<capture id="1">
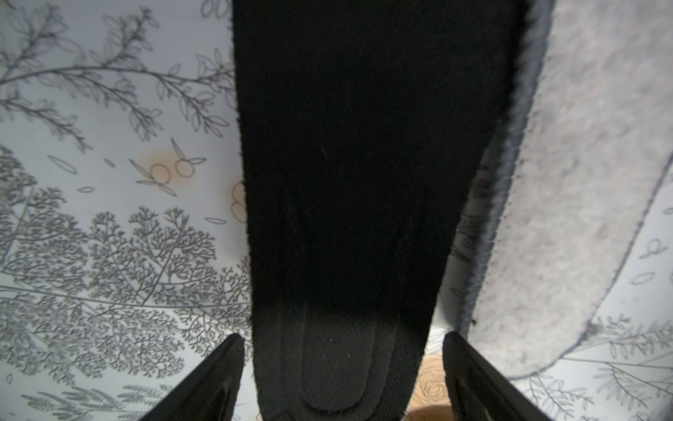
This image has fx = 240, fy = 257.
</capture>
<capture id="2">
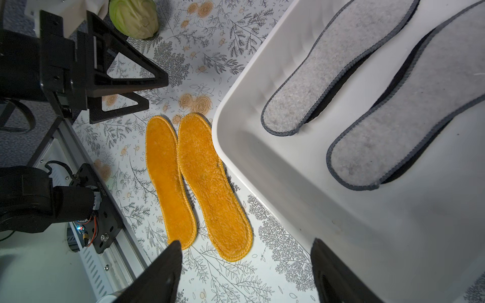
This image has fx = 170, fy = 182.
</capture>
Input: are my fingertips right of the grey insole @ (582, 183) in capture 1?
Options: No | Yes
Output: No
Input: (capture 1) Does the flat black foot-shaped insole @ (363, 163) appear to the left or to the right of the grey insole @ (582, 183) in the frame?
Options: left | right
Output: left
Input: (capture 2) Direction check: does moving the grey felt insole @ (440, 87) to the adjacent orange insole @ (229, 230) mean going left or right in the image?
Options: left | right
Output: left
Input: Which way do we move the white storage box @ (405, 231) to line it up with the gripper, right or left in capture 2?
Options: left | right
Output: left
